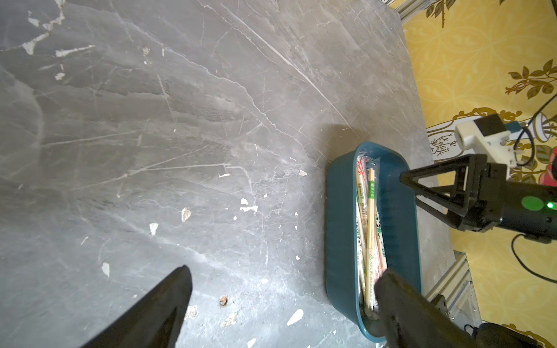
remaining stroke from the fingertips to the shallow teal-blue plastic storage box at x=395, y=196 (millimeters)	223
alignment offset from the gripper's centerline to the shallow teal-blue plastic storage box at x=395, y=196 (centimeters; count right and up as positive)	[+21, -11]
